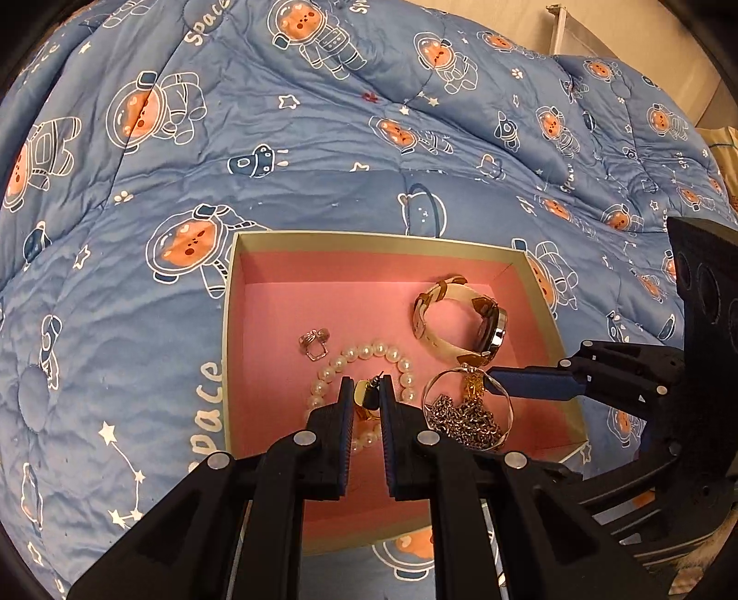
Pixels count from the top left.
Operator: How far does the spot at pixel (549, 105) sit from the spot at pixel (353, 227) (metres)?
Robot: 0.469 metres
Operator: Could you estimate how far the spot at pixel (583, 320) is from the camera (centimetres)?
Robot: 23.6 centimetres
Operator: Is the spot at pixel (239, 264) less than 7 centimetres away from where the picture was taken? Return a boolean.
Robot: false
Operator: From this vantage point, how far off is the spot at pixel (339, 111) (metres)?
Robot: 0.267 metres
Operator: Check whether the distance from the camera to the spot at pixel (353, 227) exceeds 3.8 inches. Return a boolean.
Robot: true
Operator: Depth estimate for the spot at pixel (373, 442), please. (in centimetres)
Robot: 14.3 centimetres
